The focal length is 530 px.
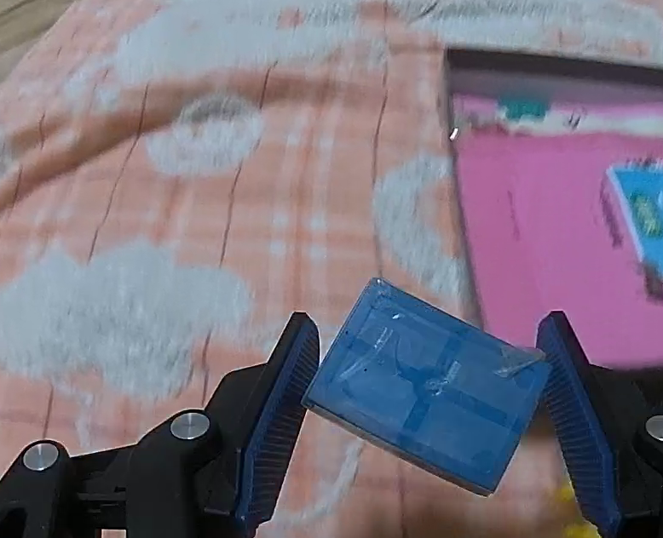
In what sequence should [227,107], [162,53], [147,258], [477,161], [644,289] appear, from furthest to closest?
[162,53] → [227,107] → [477,161] → [147,258] → [644,289]

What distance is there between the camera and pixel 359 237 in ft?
0.844

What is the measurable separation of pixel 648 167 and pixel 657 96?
0.266 ft

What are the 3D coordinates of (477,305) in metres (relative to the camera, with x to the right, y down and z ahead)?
(0.060, 0.016, 0.211)

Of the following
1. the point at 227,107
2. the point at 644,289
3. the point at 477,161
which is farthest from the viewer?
the point at 227,107

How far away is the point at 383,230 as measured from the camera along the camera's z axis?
25.9 centimetres

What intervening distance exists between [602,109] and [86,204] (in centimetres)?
34.0

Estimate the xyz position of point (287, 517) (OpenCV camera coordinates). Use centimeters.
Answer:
(-1.9, 9.2, 17.8)

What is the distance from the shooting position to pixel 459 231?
0.761ft

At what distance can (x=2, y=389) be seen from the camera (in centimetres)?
20.4

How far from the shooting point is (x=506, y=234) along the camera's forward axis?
24.9 cm

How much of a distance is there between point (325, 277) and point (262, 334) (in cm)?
4.2

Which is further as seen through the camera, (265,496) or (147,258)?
(147,258)

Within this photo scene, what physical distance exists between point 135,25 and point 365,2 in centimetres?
21.6

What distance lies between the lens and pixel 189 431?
0.076 meters

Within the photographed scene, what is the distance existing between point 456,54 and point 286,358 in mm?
272

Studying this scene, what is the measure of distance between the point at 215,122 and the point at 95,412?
19.0 centimetres

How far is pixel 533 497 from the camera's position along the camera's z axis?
17.5cm

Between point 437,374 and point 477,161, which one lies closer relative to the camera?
point 437,374

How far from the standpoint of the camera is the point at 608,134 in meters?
0.297

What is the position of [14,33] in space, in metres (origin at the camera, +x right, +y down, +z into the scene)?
(-0.368, -0.239, 0.464)

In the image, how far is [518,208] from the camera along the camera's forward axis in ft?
0.848

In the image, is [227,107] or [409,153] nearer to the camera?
[409,153]
